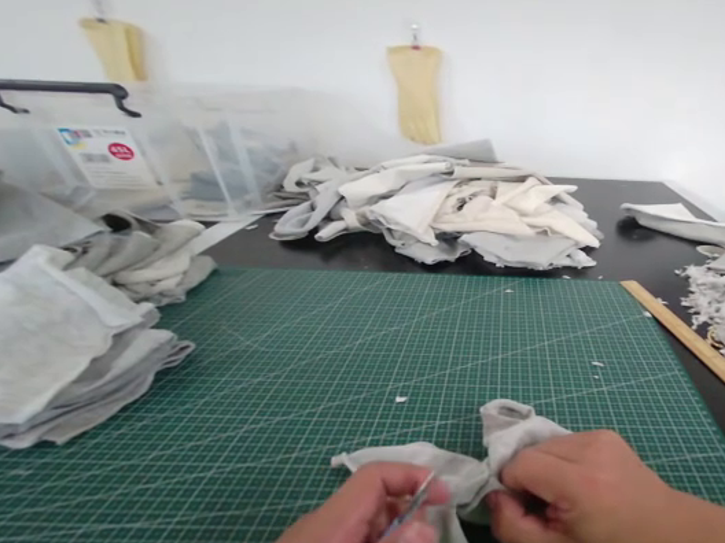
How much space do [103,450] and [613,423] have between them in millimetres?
408

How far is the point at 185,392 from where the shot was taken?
45.9 centimetres

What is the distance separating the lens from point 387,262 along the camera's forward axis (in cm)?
80.1

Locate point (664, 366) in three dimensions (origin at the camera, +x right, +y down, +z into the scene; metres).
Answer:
(0.303, 0.132, 0.361)

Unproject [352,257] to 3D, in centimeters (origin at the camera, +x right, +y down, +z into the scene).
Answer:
(-1.1, -3.3, 81.8)

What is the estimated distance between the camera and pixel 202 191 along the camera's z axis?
3.571ft

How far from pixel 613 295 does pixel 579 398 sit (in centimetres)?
23.9

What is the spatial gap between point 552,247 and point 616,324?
0.209m

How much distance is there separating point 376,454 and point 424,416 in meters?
0.067

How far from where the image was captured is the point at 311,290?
0.627 meters

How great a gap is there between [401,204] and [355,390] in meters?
0.426

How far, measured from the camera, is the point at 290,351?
496mm

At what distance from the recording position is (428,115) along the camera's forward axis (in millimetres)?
1170

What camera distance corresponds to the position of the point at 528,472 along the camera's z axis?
20.4 cm

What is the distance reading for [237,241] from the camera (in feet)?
3.741

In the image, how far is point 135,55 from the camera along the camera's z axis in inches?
54.42

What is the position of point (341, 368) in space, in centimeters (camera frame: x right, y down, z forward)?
(-1.7, 12.9, 45.1)
